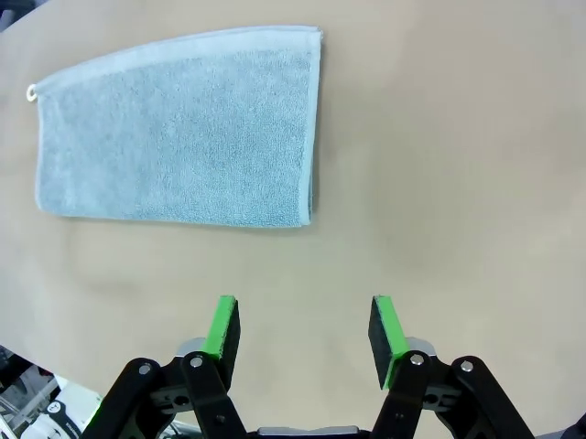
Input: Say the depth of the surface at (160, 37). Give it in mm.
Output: 266 mm
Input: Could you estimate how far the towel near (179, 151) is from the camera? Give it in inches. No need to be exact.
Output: 11 in
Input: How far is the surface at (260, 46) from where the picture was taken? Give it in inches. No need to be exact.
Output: 10 in
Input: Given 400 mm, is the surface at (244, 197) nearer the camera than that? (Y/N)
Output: Y
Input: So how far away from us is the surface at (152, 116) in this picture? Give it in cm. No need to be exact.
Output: 29 cm
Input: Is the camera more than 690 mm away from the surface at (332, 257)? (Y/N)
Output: N
